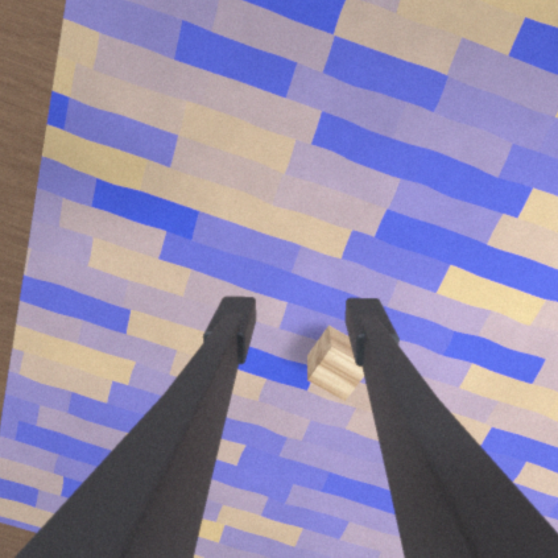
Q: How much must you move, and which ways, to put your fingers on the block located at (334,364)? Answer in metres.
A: 0.024 right; 0.097 down; 0.114 forward
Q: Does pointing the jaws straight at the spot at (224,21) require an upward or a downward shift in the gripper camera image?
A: up
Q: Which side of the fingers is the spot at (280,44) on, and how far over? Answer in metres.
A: 0.014 left
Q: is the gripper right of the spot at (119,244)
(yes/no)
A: Yes.
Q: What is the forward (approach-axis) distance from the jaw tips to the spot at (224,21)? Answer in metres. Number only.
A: 0.149
